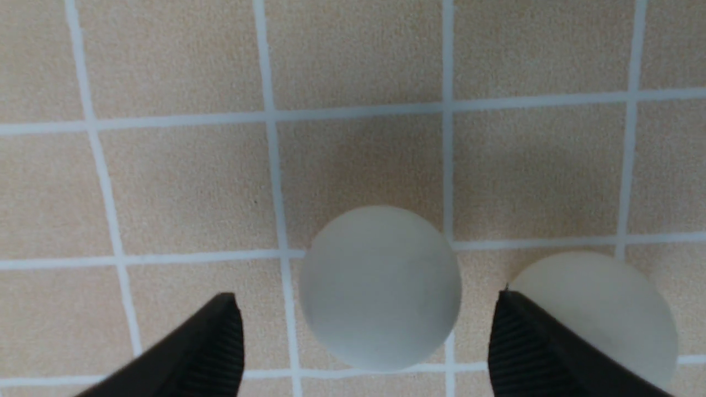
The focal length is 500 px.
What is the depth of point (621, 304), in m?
0.110
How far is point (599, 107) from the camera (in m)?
0.132
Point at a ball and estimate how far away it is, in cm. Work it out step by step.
Position in the image: (381, 274)
Edges: (380, 206), (380, 371)
Apparent span = 371 - 206 = 165 px
Actual span ≈ 3.8 cm
Depth = focal length · actual span / apparent span = 500 · 3.8 / 165 = 11.5 cm
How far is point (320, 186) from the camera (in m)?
0.138
